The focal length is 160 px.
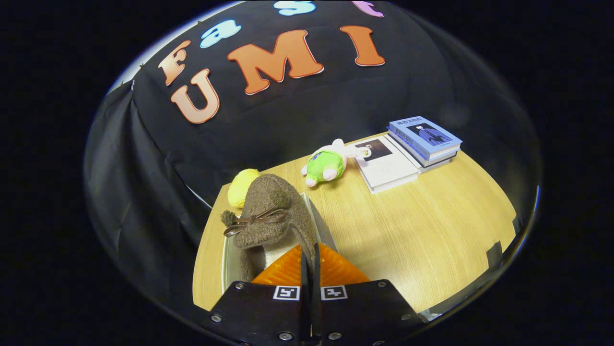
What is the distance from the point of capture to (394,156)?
0.485 m

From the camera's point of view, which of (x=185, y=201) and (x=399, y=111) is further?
(x=185, y=201)

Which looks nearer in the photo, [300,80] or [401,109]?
[300,80]

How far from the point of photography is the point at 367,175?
46.2cm

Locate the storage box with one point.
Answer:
(316,216)

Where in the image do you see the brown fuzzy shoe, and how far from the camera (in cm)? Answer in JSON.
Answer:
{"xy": [268, 211], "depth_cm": 15.7}

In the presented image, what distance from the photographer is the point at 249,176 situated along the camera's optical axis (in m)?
0.552

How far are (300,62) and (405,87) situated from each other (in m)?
0.545

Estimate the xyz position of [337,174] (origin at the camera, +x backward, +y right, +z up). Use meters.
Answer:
(-0.456, 0.076, 0.016)

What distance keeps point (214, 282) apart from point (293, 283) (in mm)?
489

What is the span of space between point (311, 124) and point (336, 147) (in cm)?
29.7

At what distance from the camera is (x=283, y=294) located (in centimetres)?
6.1

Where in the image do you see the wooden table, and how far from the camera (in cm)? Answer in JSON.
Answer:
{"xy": [422, 226], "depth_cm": 30.7}

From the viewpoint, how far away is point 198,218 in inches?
31.46

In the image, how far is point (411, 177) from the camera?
0.416 meters

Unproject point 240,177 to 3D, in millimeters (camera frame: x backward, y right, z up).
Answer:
(-555, -271, 8)

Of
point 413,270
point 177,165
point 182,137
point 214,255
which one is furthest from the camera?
point 177,165

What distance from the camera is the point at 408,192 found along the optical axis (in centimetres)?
40.2

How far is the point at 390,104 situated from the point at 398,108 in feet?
0.189

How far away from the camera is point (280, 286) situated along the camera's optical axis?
0.223 feet
